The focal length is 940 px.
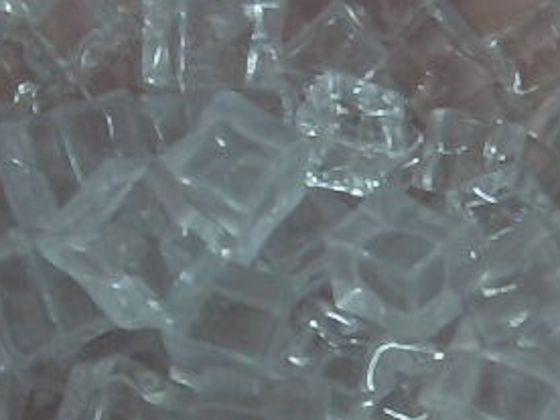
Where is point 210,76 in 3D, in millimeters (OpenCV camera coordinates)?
(-15, -29, 206)

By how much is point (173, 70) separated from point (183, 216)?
0.137ft

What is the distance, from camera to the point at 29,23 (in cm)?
20.3

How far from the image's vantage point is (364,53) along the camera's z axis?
0.686 ft

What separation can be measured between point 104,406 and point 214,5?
0.303 ft

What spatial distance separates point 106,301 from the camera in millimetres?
173

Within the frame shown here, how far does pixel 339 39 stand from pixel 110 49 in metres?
0.050

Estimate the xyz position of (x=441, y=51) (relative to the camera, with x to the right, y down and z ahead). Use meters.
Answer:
(0.036, -0.035, 0.210)

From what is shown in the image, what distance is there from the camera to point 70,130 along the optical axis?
0.192 meters

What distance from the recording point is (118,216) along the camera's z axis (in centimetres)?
17.8

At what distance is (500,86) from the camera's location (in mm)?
205

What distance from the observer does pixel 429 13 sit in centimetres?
21.6

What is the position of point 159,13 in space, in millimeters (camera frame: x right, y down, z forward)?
(-26, -42, 207)

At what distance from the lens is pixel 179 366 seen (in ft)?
0.561

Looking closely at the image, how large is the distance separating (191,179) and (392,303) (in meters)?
0.044

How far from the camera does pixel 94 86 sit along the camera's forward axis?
0.202m
